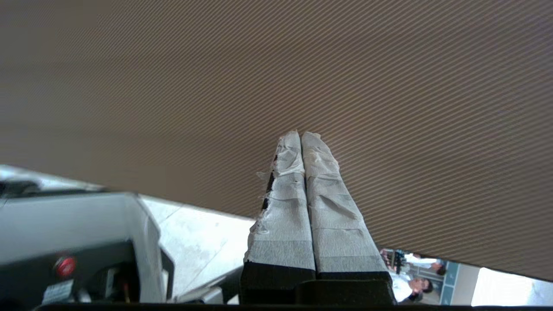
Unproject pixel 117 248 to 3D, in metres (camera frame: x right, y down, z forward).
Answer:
(-0.317, 0.180, 0.562)

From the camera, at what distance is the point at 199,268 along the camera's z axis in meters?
1.145

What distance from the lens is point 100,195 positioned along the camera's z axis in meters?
0.528

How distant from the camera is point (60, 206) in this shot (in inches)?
18.31

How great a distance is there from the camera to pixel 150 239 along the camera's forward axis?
0.624 metres

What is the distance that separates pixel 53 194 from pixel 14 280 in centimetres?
13.1

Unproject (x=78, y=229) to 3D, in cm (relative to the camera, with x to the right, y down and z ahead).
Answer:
(-34.6, 12.4, 49.1)

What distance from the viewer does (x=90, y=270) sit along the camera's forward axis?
51.6 centimetres

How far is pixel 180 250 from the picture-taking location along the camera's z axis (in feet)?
3.566

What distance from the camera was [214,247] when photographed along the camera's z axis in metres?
1.243

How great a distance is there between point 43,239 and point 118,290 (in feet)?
0.824

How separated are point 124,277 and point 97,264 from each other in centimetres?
11.4

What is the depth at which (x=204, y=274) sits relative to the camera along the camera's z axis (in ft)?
3.828

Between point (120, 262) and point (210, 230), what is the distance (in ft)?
2.209

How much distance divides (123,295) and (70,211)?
0.862 feet

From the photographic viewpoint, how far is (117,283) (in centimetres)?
62.4

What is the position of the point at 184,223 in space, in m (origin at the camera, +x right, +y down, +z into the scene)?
(-0.357, 0.254, 1.104)
